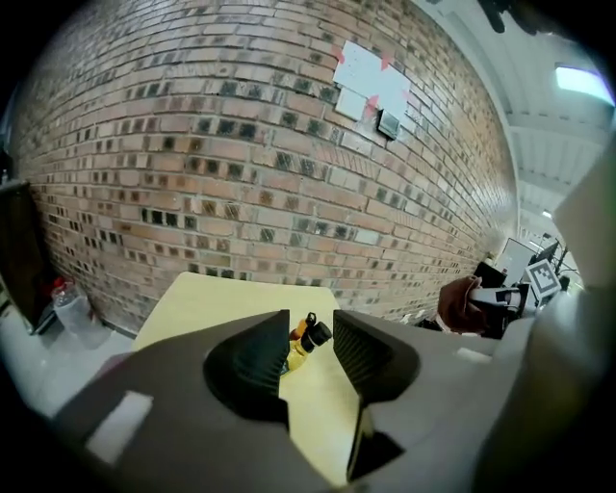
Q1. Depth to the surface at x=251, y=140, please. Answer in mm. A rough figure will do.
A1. 344mm.

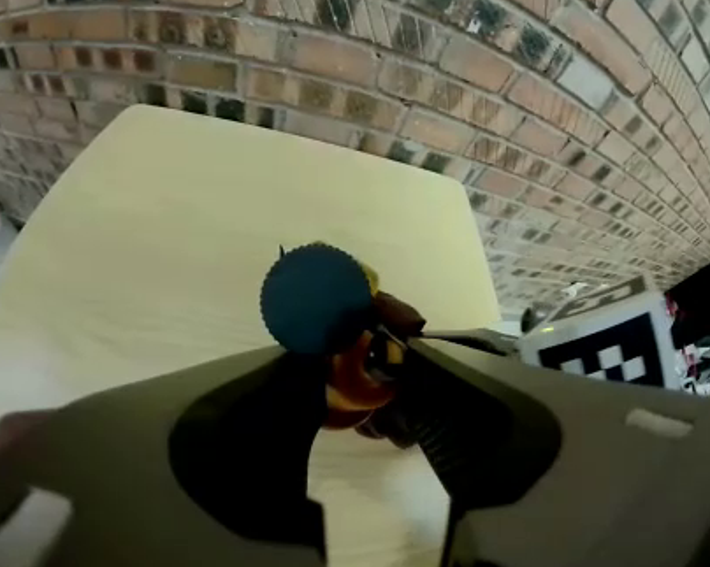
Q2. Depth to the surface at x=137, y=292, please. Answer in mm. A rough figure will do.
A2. 220mm.

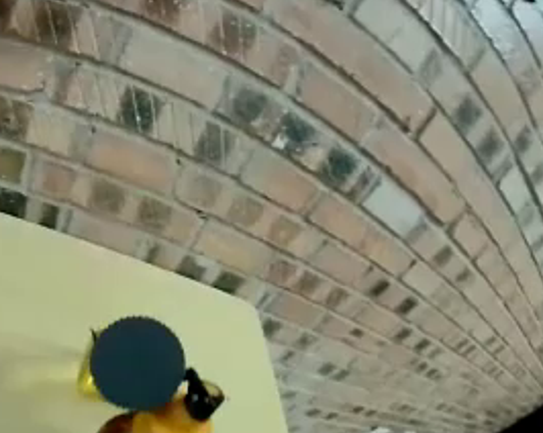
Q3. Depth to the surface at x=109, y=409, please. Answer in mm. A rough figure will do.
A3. 208mm.

